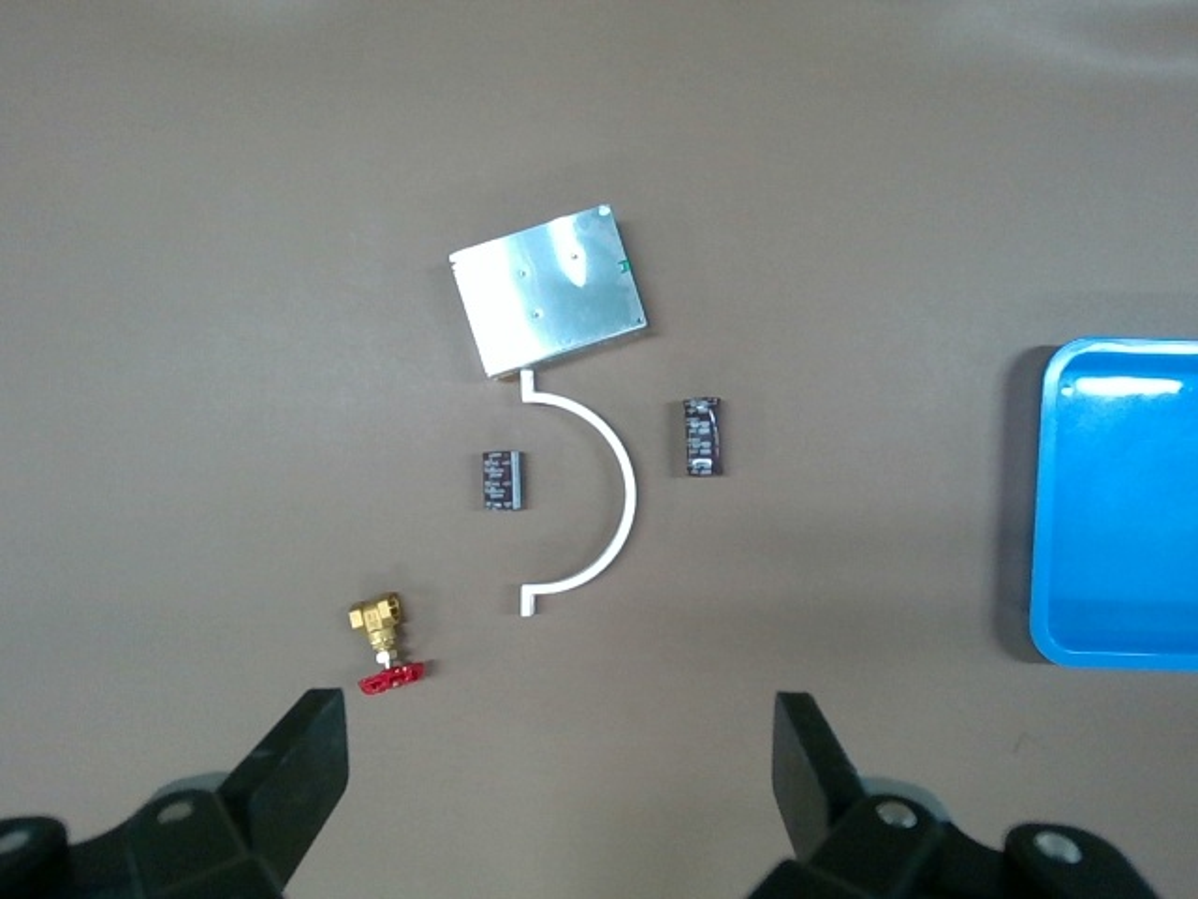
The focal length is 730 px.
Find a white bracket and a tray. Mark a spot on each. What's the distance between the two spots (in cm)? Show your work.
White bracket: at (530, 394), depth ≈ 57.5 cm
Tray: at (1116, 478), depth ≈ 59.9 cm
Gap across the image ≈ 49.0 cm
Depth gap = 59.9 - 57.5 = 2.4 cm
Distance = √(gap across the image² + depth gap²) = √(49.0² + 2.4²) = 49.1 cm
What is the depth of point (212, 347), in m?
0.60
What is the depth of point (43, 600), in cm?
60.2
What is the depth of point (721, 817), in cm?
61.1
